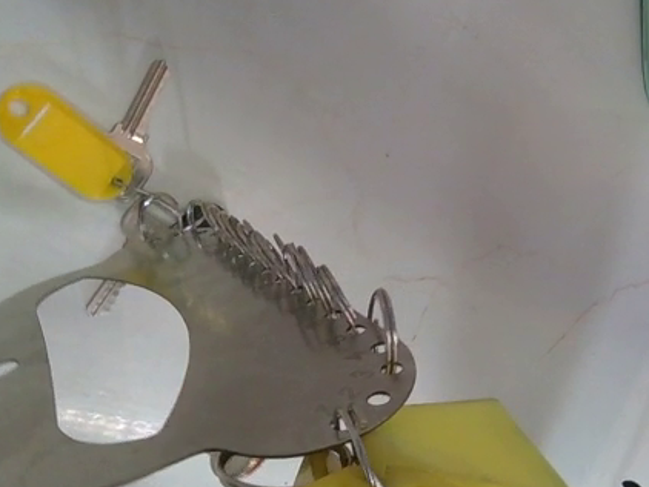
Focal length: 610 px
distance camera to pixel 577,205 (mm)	382
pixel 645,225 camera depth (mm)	431
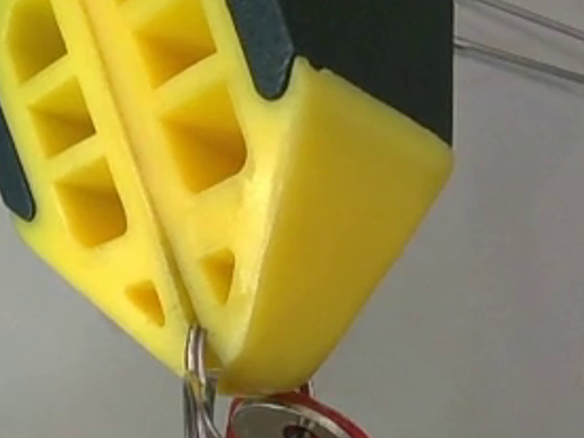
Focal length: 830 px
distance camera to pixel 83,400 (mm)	274
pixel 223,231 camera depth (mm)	94
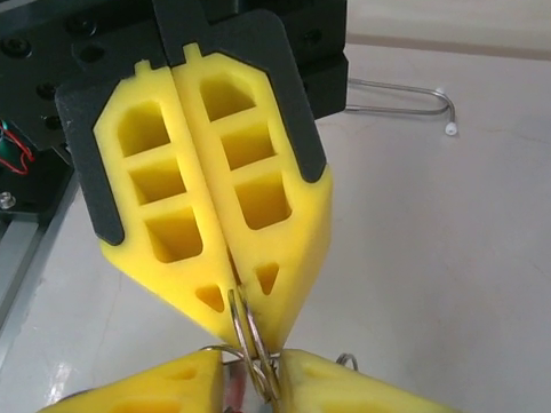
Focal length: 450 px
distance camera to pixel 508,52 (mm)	680
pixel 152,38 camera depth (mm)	106
